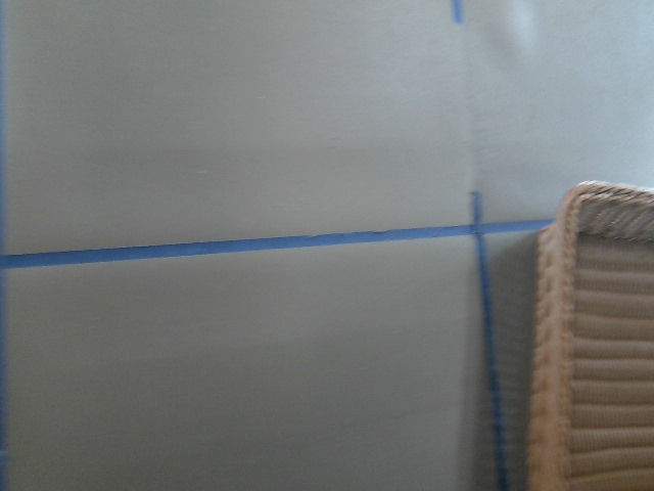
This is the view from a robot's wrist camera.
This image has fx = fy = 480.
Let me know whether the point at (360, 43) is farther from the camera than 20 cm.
Yes.
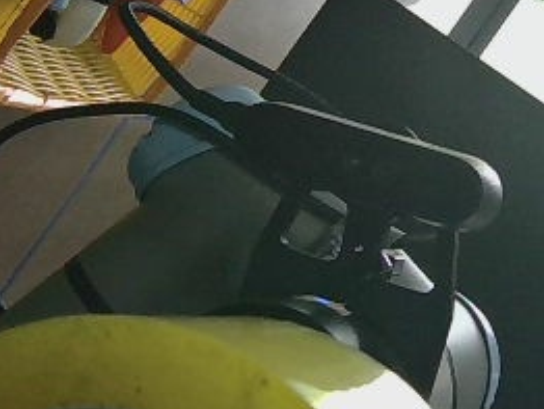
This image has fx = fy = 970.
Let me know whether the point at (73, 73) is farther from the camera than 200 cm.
No.
